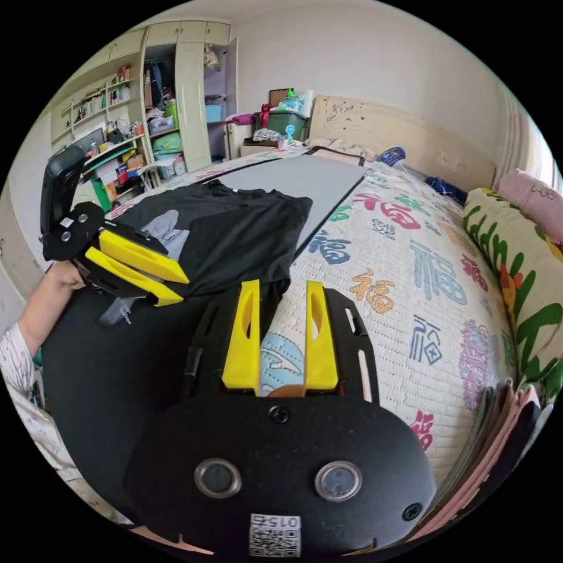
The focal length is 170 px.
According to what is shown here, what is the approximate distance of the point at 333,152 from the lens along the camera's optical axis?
1.298 metres

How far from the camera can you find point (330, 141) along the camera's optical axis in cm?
147.8

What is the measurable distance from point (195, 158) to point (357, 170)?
2794mm

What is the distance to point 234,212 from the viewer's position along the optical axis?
14.54 inches

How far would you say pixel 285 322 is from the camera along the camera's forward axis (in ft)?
0.730

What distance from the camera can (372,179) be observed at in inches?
31.05

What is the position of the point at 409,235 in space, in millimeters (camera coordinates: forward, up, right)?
(383, 133, 364)

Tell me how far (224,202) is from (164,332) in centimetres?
37.3

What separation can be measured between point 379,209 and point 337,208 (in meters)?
0.163

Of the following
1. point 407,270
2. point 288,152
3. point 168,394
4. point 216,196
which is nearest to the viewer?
point 168,394

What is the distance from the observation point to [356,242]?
0.342 meters

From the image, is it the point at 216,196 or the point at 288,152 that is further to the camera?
the point at 288,152

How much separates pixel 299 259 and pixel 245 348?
0.247 meters

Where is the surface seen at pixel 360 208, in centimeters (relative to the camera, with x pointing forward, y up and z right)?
(45.7, 22.8, 24.5)

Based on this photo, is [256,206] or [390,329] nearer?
[390,329]

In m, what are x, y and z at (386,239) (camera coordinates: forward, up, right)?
(0.356, 0.104, 0.259)

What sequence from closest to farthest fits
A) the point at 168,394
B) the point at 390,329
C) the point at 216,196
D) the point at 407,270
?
the point at 168,394 < the point at 390,329 < the point at 407,270 < the point at 216,196

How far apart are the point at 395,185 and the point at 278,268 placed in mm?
1041

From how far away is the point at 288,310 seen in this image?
0.768 ft

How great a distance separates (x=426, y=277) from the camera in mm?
282

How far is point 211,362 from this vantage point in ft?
0.207

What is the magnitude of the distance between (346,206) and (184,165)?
10.246ft

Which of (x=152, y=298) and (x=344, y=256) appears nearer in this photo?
(x=152, y=298)
